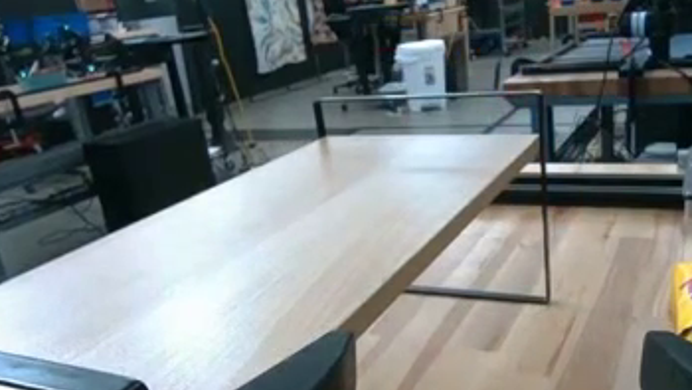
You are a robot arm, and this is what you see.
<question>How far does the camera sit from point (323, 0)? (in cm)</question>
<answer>527.0 cm</answer>
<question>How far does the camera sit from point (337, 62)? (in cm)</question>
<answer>610.4 cm</answer>
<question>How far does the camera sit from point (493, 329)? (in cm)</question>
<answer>50.1 cm</answer>
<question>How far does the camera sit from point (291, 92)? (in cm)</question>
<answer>620.3 cm</answer>
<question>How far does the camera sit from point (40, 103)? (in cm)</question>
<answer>331.8 cm</answer>
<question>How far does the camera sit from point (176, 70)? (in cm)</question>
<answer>410.9 cm</answer>
